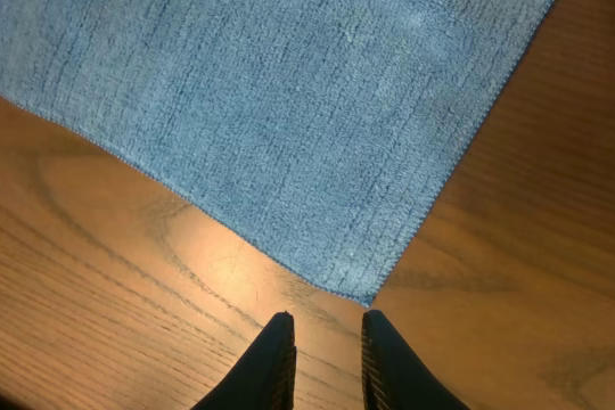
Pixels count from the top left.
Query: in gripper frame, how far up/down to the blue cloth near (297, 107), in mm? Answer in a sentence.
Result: Move the gripper 36 millimetres up.
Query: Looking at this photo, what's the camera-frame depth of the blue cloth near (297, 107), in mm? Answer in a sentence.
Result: That's 197 millimetres.
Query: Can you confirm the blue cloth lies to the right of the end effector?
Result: no
